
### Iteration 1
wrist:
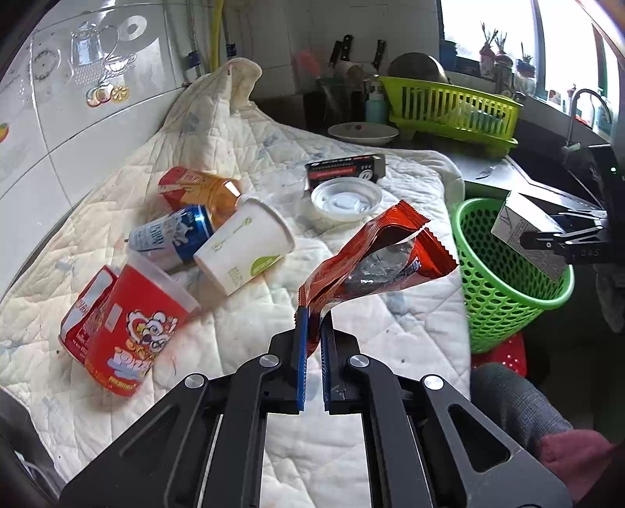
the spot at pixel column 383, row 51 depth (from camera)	61.2 cm
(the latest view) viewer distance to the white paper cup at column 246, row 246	21.1 cm
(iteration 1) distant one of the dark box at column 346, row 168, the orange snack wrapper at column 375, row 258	The dark box

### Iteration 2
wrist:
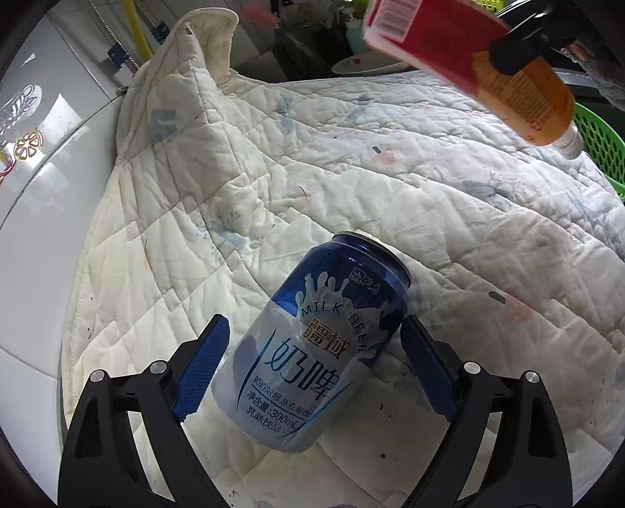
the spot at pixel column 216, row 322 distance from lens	10.2 cm
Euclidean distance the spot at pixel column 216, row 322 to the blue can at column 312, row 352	4.7 cm
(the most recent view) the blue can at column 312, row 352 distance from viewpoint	9.1 cm
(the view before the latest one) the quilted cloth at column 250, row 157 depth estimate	46.7 cm

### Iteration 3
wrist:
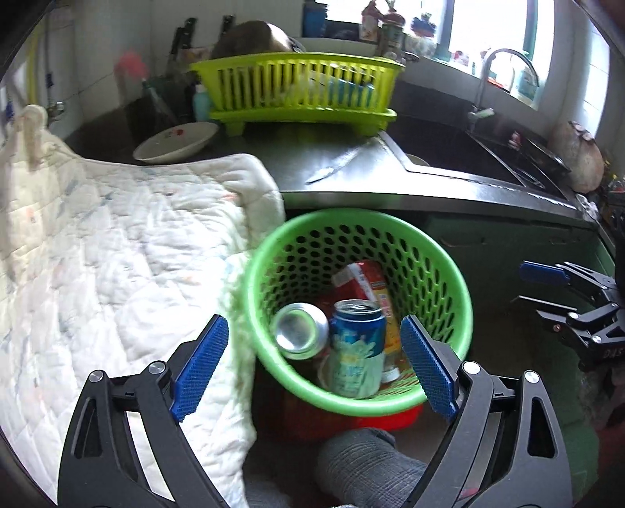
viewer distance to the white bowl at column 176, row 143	42.5 cm
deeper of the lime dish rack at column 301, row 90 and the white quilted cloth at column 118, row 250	The lime dish rack
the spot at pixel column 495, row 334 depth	63.7 cm
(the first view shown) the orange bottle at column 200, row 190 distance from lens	29.6 cm
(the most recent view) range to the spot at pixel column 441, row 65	54.7 cm
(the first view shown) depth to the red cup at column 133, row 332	14.0 cm
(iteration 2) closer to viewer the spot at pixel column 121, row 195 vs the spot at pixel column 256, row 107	The spot at pixel column 121, row 195
